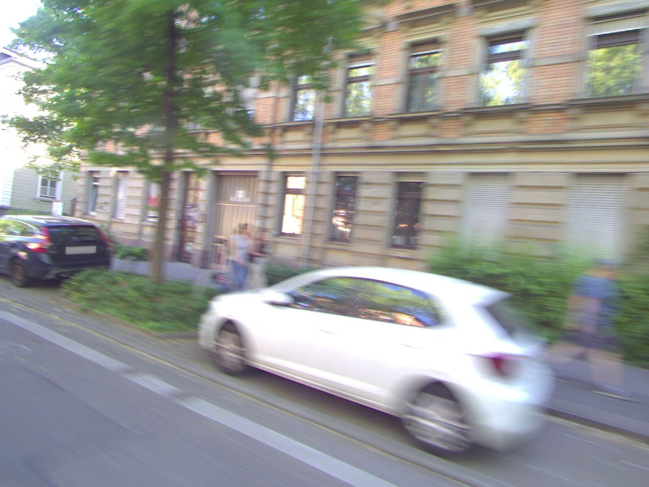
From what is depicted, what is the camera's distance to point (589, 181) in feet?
28.8

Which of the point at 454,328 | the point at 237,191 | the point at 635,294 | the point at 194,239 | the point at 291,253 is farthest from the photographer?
the point at 194,239

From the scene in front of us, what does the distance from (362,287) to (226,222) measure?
1237cm

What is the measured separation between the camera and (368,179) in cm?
1143

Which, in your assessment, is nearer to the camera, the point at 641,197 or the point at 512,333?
the point at 512,333

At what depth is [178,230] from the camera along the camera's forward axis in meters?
16.2

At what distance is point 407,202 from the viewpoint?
44.3 feet

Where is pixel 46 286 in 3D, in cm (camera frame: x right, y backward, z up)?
(-632, -927, -94)

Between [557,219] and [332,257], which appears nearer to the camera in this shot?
[557,219]

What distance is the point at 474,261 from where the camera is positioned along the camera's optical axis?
8.48 meters

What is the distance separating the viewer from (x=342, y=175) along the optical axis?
12.2 metres

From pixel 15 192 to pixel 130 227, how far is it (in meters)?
14.0

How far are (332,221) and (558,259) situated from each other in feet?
21.0

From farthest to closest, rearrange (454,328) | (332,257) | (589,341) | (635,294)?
1. (332,257)
2. (635,294)
3. (589,341)
4. (454,328)

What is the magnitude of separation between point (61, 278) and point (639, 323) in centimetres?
1124

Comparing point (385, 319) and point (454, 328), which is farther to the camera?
point (385, 319)

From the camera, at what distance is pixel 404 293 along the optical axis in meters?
4.01

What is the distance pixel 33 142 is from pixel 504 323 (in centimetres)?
2589

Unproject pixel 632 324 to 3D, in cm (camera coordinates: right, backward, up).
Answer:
(535, -677, -134)

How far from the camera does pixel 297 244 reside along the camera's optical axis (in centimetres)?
1276

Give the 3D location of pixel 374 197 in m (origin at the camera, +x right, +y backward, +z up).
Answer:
(1.42, -11.30, 1.26)

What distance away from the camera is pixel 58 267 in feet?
28.0

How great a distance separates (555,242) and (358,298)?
682 cm
